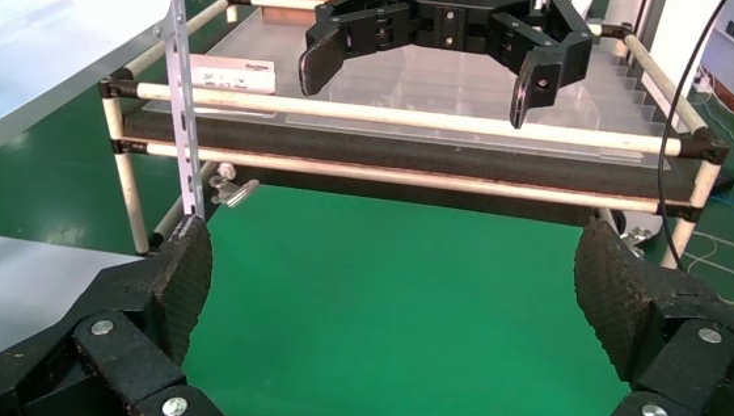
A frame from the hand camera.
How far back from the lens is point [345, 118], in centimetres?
It's 100.6 centimetres away.
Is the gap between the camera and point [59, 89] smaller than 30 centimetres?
no
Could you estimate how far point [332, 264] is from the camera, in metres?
Somewhere near 0.719 metres.
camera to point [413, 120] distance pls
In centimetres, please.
97.0 centimetres.
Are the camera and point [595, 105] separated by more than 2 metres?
no
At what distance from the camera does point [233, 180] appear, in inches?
It's about 43.0 inches away.
